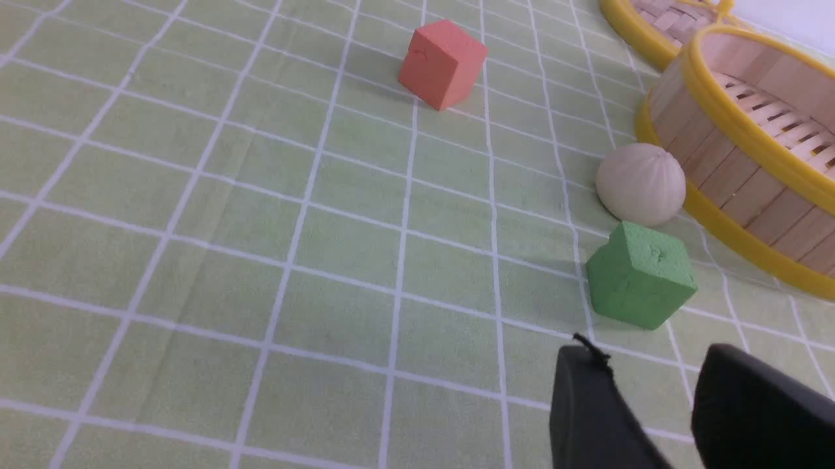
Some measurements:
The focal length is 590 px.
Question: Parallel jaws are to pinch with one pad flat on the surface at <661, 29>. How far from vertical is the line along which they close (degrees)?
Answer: 10 deg

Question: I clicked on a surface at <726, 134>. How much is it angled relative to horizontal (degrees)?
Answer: 88 deg

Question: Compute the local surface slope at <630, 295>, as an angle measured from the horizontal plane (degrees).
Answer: 86 deg

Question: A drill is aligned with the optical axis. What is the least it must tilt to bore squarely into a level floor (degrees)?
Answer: 47 deg

